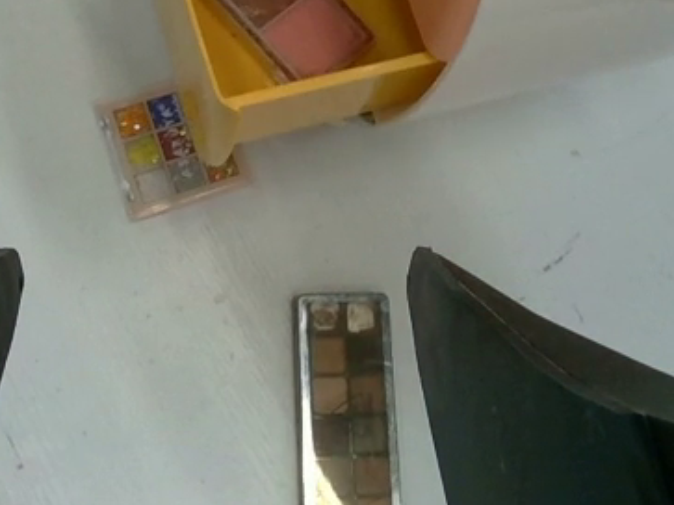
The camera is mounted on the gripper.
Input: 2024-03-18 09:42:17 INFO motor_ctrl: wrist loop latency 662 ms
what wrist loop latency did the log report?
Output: The log reported a wrist loop latency of 662 ms.
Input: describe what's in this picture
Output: Dark gripper fingers are over a scuffed white surface holding a long palette of brown shades, a small clear case with colorful sections, and a yellow container with a pink compact-like item in it.
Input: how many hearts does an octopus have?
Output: An octopus has three hearts.
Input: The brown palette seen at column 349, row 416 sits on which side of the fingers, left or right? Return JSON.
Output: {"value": "right"}
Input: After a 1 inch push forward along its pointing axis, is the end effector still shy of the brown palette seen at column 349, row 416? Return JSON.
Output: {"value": true}
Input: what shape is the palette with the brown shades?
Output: It's a long, narrow rectangle.
